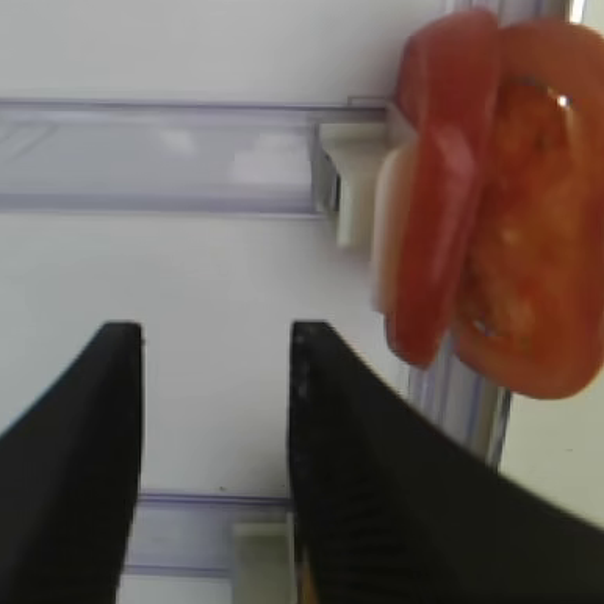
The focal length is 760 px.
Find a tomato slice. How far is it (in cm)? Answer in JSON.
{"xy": [448, 80], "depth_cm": 15.6}
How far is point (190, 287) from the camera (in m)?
0.239
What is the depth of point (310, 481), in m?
0.102
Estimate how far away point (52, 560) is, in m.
0.061
